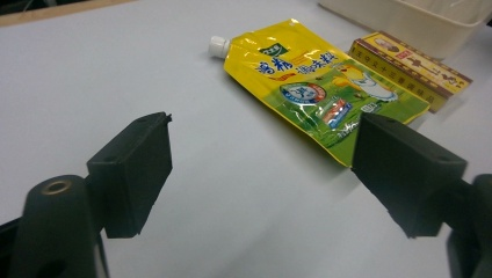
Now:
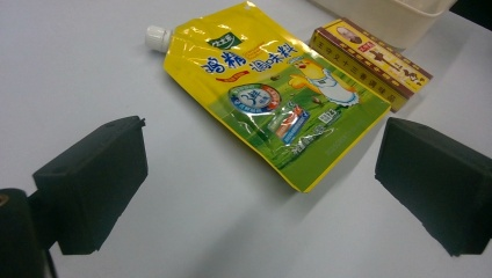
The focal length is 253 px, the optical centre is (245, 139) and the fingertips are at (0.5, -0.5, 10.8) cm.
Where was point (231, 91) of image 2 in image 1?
[282, 87]
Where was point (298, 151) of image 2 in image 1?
[343, 135]
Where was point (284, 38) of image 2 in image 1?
[326, 48]
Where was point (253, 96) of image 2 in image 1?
[301, 91]
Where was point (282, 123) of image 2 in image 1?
[328, 112]
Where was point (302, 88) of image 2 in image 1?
[344, 86]
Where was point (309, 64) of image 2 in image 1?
[349, 68]
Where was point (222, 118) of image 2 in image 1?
[275, 107]
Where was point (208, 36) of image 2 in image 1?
[259, 46]
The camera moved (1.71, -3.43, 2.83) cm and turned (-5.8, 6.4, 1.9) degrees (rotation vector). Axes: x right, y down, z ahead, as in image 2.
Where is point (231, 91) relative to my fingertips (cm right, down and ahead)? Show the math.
Same point in image 1: (282, 87)
Lens distortion: small
With the camera's turn undone = (282, 87) rotated by (5.8, -6.4, -1.9) degrees = (252, 60)
Disparity in y = 60 - 91 = -31 px
Pixels from centre = 60 - 139 = -79 px
Depth = (focal length * move down - pixels from centre * move ahead) / disparity = (253 * (-3.43) - (-79) * 2.83) / (-31) = (-867.79 - (-223.57)) / (-31) = -644.22 / (-31) = 20.8 cm
Right of the camera = (x - centre x) * depth / focal length = (231 - 245) * 20.8 / 253 = -1.2 cm
Down from the camera = (y - centre y) * depth / focal length = (91 - 139) * 20.8 / 253 = -3.9 cm
Offset = (right, down, depth) - fingertips = (-1.2, -3.9, 20.8) - (0.5, -0.5, 10.8) = (-1.7, -3.4, 10.0) cm
Would the fingertips close on that exact spot? no
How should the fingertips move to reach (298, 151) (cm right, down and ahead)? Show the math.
Same point in image 1: (343, 135)
Lens distortion: small
With the camera's turn undone = (343, 135) rotated by (5.8, -6.4, -1.9) degrees = (312, 107)
Disparity in y = 107 - 151 = -44 px
Pixels from centre = 107 - 139 = -32 px
Depth = (focal length * move down - pixels from centre * move ahead) / disparity = (253 * (-3.43) - (-32) * 2.83) / (-44) = (-867.79 - (-90.56)) / (-44) = -777.23 / (-44) = 17.7 cm
Right of the camera = (x - centre x) * depth / focal length = (298 - 245) * 17.7 / 253 = 3.7 cm
Down from the camera = (y - centre y) * depth / focal length = (151 - 139) * 17.7 / 253 = 0.8 cm
Offset = (right, down, depth) - fingertips = (3.7, 0.8, 17.7) - (0.5, -0.5, 10.8) = (3.2, 1.3, 6.9) cm
Would the fingertips close on that exact spot? no
